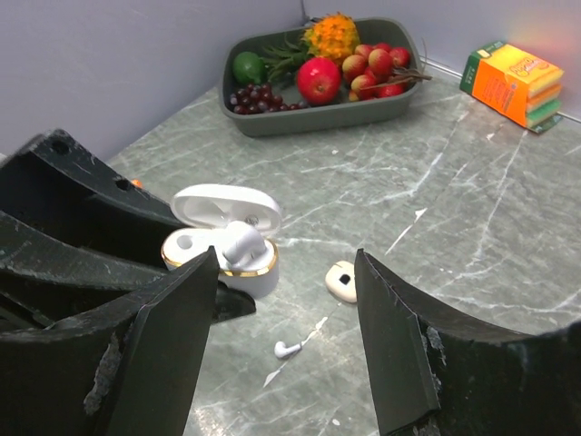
the flipped-open lid seen at <209, 206> overall length = 5 cm
range the flipped-open lid seen at <209, 206> to the earbud seen at <249, 241> = 3 cm
the flipped-open lid seen at <209, 206> depth estimate = 17 cm
